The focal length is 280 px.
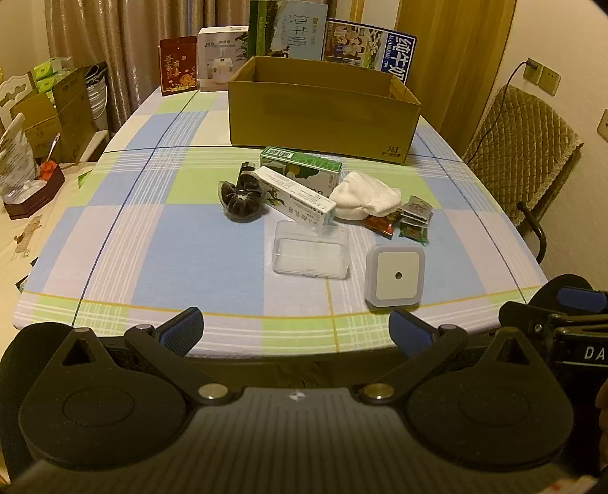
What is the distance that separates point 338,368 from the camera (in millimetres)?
270

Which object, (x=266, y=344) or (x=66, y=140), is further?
(x=66, y=140)

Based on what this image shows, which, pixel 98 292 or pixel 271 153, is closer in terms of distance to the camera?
pixel 98 292

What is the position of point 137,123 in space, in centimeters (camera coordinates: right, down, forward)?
(-38.4, -28.2, 56.2)

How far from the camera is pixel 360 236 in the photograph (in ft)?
1.236

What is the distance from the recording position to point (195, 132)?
1.777ft

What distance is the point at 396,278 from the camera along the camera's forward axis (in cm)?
28.4

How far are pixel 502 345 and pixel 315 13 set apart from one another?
80.6 cm

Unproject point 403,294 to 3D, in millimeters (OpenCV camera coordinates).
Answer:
(113, 57, 284)

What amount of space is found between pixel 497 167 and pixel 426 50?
0.504 metres

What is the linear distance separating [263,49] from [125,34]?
4.008 ft

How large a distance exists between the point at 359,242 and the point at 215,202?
211 mm

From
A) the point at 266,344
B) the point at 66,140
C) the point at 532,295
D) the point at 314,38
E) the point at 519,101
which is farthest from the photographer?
the point at 66,140

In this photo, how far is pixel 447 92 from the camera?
0.884 metres

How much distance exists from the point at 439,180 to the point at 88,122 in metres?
1.568

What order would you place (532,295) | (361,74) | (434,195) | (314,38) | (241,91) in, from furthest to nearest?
(314,38) > (361,74) > (434,195) > (241,91) > (532,295)

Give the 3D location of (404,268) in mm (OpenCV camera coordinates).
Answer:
(113, 29, 284)

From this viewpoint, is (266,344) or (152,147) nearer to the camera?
(266,344)

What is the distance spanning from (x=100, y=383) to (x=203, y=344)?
0.711 ft

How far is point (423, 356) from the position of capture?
0.236 ft

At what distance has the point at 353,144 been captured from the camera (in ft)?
1.630

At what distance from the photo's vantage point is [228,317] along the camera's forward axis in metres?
0.277

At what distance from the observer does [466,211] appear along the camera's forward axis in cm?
44.2
